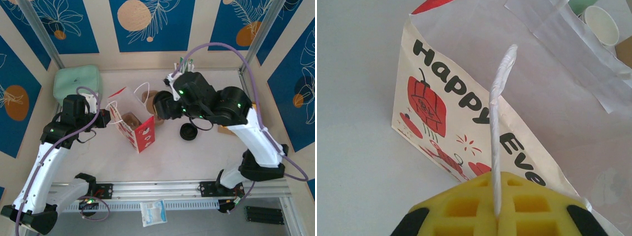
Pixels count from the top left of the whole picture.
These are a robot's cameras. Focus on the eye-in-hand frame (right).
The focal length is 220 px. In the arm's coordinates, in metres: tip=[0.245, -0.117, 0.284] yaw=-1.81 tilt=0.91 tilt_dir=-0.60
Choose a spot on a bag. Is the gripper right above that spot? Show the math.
Bag: pixel (455, 96)
Going straight down, the gripper lands at: (423, 189)
Offset right in the image ~ -0.013 m (measured in the arm's xy plane; from this camera angle, the point appears right of the landing spot)
Offset up in the image ~ 0.050 m
Image right, in the arm's axes = (cos(yaw), sin(yaw)) = (cos(-1.81), sin(-1.81)) = (-0.237, -0.972)
Image up, in the arm's axes = (-sin(yaw), cos(yaw)) = (0.972, -0.237)
Move = offset right * image right + offset up * image up = -0.013 * (-0.237, -0.972) + 0.050 * (0.972, -0.237) = (0.052, 0.001) m
Goal = tip + move = (0.245, -0.117) + (0.052, 0.001) = (0.297, -0.116) m
Length of the move = sqrt(0.052**2 + 0.001**2) = 0.052 m
Lined up (within 0.02 m)? 0.052 >= 0.02, so no
